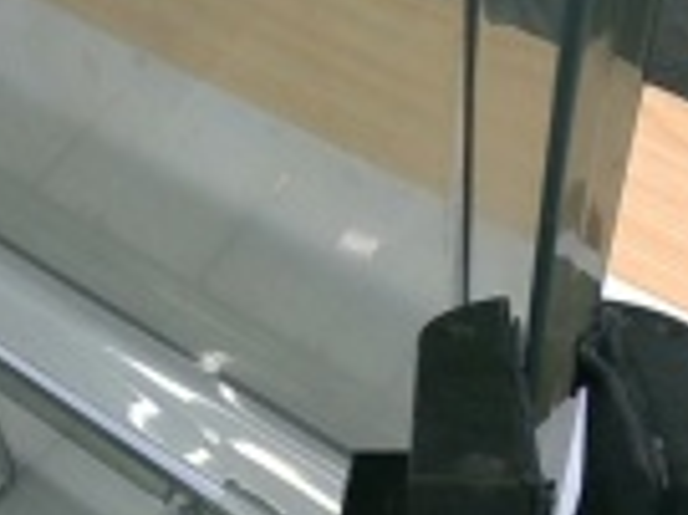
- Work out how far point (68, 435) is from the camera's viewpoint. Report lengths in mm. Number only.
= 180
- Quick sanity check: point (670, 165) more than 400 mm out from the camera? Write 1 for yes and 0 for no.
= 0
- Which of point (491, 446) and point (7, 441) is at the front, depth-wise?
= point (491, 446)
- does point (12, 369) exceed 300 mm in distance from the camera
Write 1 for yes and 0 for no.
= 0
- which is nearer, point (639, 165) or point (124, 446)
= point (124, 446)
